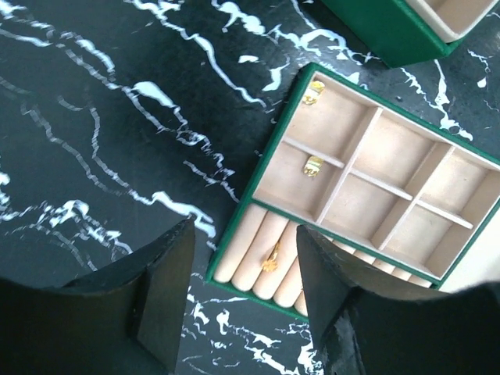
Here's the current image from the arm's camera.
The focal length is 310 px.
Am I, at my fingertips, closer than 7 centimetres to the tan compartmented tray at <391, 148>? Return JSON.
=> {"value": false}
